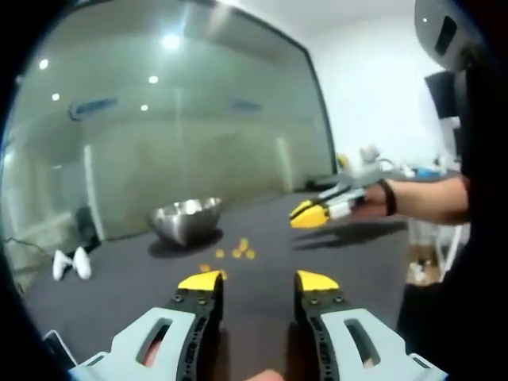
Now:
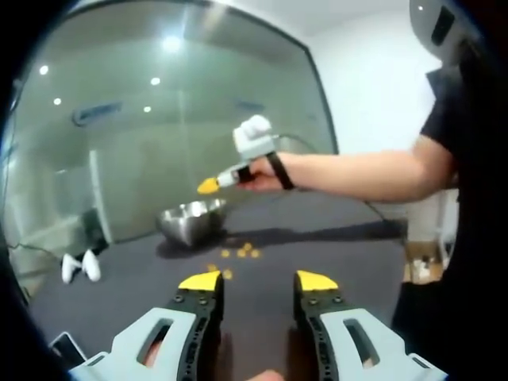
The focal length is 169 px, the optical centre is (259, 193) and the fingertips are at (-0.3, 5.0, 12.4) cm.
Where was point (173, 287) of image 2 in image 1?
[169, 287]
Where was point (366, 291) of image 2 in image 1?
[367, 291]
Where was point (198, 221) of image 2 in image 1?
[192, 220]
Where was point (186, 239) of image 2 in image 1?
[180, 238]
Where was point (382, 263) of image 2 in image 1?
[384, 264]
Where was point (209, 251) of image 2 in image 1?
[204, 250]
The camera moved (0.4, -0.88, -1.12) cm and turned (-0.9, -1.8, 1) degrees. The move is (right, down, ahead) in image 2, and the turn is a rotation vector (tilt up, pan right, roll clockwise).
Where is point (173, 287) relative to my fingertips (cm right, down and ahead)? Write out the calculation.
Same point in image 1: (169, 287)
Lens distortion: too large to triangulate
Depth: about 21.6 cm
Right of the camera: about -14.0 cm
Down from the camera: about 15.3 cm
From the fingertips = (right, down, depth) - fingertips = (-14.0, 15.3, 21.6) - (-0.3, 5.0, 12.4) = (-13.7, 10.3, 9.2) cm
Between the fingers? no
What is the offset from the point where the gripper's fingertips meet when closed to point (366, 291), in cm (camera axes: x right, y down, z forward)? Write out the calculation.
Same point in image 1: (367, 291)
Lens distortion: too large to triangulate
Depth: about 14.6 cm
Right of the camera: about 12.8 cm
Down from the camera: about 11.8 cm
From the fingertips = (right, down, depth) - fingertips = (12.8, 11.8, 14.6) - (-0.3, 5.0, 12.4) = (13.1, 6.8, 2.2) cm
Between the fingers? no
